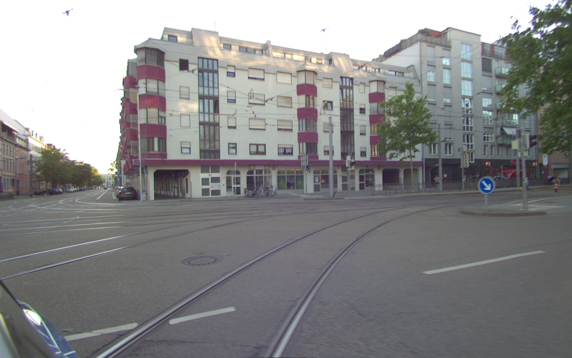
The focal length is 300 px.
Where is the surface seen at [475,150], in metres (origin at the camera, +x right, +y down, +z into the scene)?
(31.07, -4.34, 47.62)

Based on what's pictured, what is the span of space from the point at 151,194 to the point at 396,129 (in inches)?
937

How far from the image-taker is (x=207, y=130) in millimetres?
33190

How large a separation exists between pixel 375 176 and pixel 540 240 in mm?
34180

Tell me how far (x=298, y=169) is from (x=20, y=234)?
2811 cm

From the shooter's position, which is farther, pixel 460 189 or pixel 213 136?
pixel 213 136

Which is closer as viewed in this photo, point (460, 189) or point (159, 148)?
point (460, 189)

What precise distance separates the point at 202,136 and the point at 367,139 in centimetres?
2125

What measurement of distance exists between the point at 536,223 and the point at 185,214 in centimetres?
1308

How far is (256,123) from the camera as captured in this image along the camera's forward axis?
33511mm

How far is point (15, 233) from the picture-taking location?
992cm

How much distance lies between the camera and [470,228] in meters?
8.08

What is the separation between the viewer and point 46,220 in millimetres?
13280

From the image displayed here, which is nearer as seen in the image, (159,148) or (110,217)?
(110,217)

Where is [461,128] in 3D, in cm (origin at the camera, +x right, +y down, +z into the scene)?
(2821, -746, 4646)

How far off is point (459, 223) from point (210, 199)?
68.7 ft

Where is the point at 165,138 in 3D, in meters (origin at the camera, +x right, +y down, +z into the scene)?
(-11.60, -3.83, 29.80)

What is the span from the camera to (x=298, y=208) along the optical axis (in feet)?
50.6

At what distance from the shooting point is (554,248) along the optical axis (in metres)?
5.73

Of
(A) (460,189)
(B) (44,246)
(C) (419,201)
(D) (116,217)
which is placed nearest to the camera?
(B) (44,246)

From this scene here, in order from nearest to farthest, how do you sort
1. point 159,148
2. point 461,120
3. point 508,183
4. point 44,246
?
point 44,246
point 159,148
point 508,183
point 461,120

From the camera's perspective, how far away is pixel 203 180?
102ft

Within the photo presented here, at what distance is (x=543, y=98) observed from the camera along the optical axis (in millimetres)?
15635
